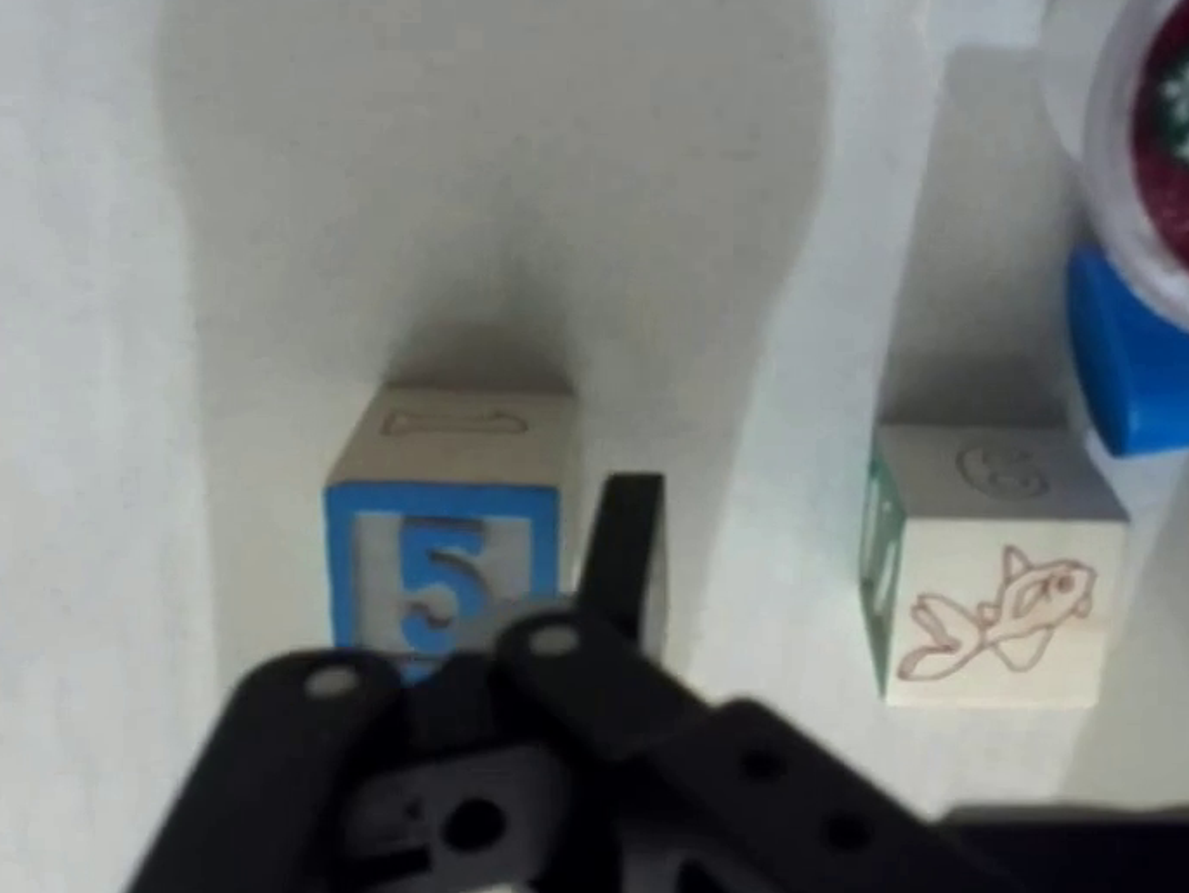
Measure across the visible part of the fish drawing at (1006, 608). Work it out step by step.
Real size: about 2.4 cm
Endpoints: (913, 617), (1091, 601)
Size in the image = sqrt((1091 - 913)^2 + (617 - 601)^2) = 179 px
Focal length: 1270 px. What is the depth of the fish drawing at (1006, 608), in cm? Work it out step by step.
Distance from the camera = focal length * real size / size in the image = 1270 * 2.4 / 179 = 17.0 cm
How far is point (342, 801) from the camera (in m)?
0.096
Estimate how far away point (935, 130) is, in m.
0.172
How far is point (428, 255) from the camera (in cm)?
17.6
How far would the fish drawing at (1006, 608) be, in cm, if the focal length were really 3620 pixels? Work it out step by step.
Distance from the camera = focal length * real size / size in the image = 3620 * 2.4 / 179 = 48.5 cm
